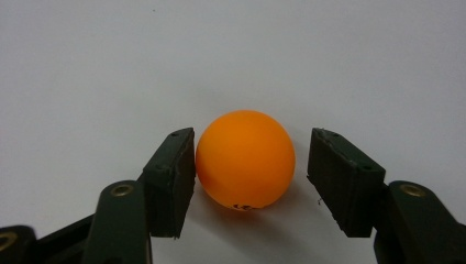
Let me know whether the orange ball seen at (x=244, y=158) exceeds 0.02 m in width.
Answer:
yes
